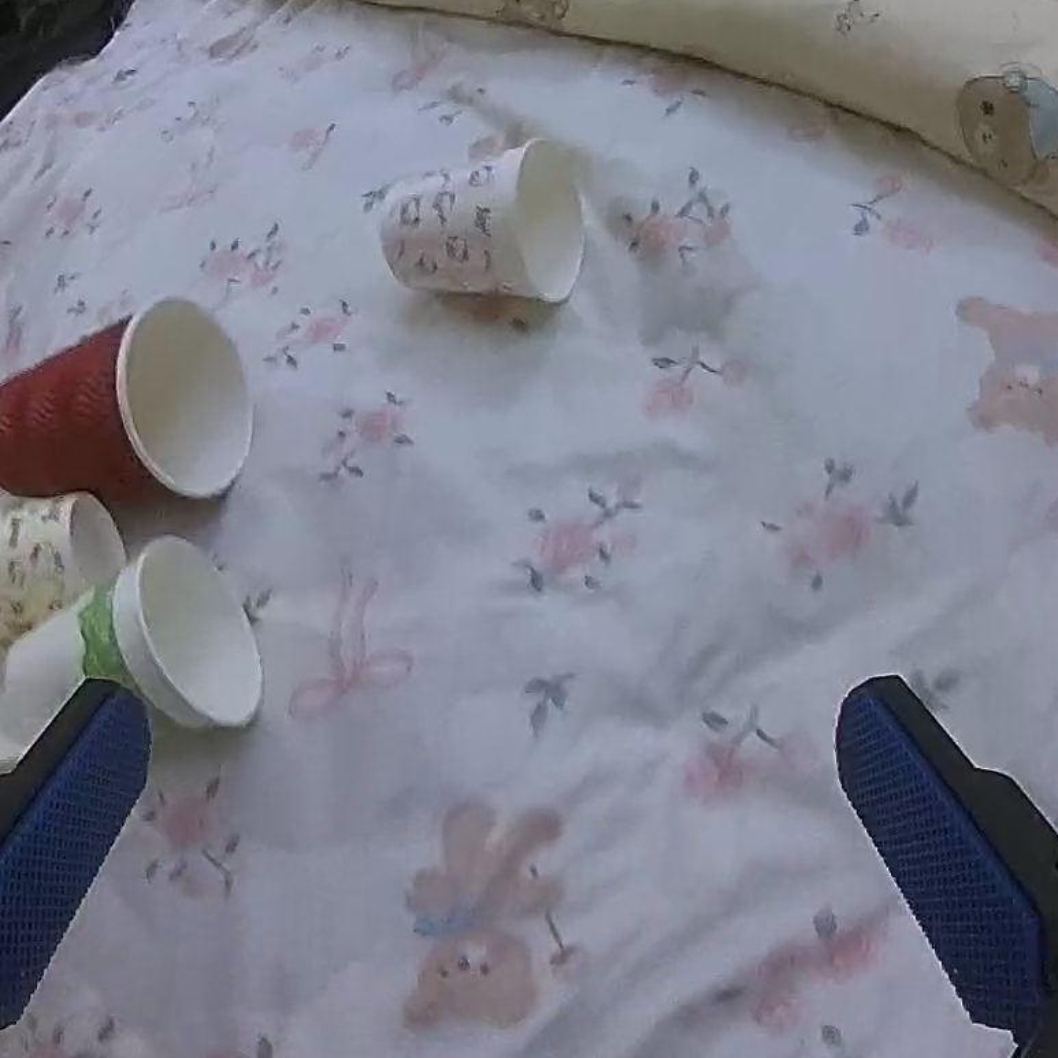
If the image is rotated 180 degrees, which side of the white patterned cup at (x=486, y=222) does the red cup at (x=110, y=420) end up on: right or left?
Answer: right
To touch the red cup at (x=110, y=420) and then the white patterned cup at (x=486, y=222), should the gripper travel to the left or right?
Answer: right
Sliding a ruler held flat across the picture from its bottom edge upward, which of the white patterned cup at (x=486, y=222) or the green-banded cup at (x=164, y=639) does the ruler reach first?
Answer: the green-banded cup
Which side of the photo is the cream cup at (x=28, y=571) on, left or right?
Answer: left
